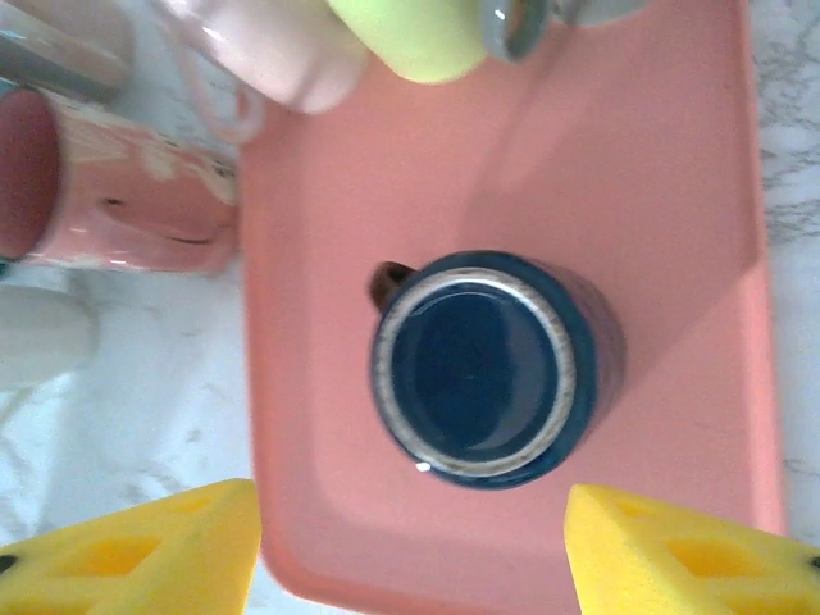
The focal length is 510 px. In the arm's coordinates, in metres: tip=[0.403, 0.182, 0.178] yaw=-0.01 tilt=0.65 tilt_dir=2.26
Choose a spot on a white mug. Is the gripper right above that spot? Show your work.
White mug: at (291, 51)
Where the gripper would land: (517, 435)
Offset right in the picture ≈ -0.119 m
Offset up in the picture ≈ 0.173 m
Picture right, in the arm's axes = (cos(yaw), sin(yaw)) = (cos(-0.01), sin(-0.01)) = (1.000, -0.010)
Picture up, in the arm's axes = (-sin(yaw), cos(yaw)) = (0.010, 1.000)
Move = offset right · picture right + offset up · picture up = -0.119 · (1.000, -0.010) + 0.173 · (0.010, 1.000) = (-0.117, 0.174) m
Goal = tip + move = (0.403, 0.182) + (-0.117, 0.174) = (0.286, 0.356) m
Distance to move = √((-0.117)² + 0.174²) = 0.210 m
Lined up (within 0.02 m)? 0.210 ≥ 0.02, so no
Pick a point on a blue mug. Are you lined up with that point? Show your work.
Blue mug: at (500, 351)
Where the gripper would land: (517, 435)
Offset right in the picture ≈ -0.005 m
Offset up in the picture ≈ 0.026 m
Picture right, in the arm's axes = (cos(yaw), sin(yaw)) = (cos(-0.01), sin(-0.01)) = (1.000, -0.010)
Picture up, in the arm's axes = (-sin(yaw), cos(yaw)) = (0.010, 1.000)
Move = offset right · picture right + offset up · picture up = -0.005 · (1.000, -0.010) + 0.026 · (0.010, 1.000) = (-0.005, 0.026) m
Goal = tip + move = (0.403, 0.182) + (-0.005, 0.026) = (0.398, 0.208) m
Distance to move = √((-0.005)² + 0.026²) = 0.026 m
Lined up (within 0.02 m)? 0.026 ≥ 0.02, so no
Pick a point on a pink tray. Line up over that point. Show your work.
Pink tray: at (598, 159)
Where the gripper would land: (517, 435)
Offset right in the picture ≈ 0.019 m
Offset up in the picture ≈ 0.112 m
Picture right, in the arm's axes = (cos(yaw), sin(yaw)) = (cos(-0.01), sin(-0.01)) = (1.000, -0.010)
Picture up, in the arm's axes = (-sin(yaw), cos(yaw)) = (0.010, 1.000)
Move = offset right · picture right + offset up · picture up = 0.019 · (1.000, -0.010) + 0.112 · (0.010, 1.000) = (0.020, 0.112) m
Goal = tip + move = (0.403, 0.182) + (0.020, 0.112) = (0.423, 0.294) m
Distance to move = √(0.020² + 0.112²) = 0.114 m
Lined up already (within 0.02 m)? 0.114 ≥ 0.02, so no
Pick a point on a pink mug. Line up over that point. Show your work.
Pink mug: at (100, 192)
Where the gripper would land: (517, 435)
Offset right in the picture ≈ -0.191 m
Offset up in the picture ≈ 0.098 m
Picture right, in the arm's axes = (cos(yaw), sin(yaw)) = (cos(-0.01), sin(-0.01)) = (1.000, -0.010)
Picture up, in the arm's axes = (-sin(yaw), cos(yaw)) = (0.010, 1.000)
Move = offset right · picture right + offset up · picture up = -0.191 · (1.000, -0.010) + 0.098 · (0.010, 1.000) = (-0.190, 0.100) m
Goal = tip + move = (0.403, 0.182) + (-0.190, 0.100) = (0.213, 0.282) m
Distance to move = √((-0.190)² + 0.100²) = 0.215 m
Lined up already (within 0.02 m)? 0.215 ≥ 0.02, so no
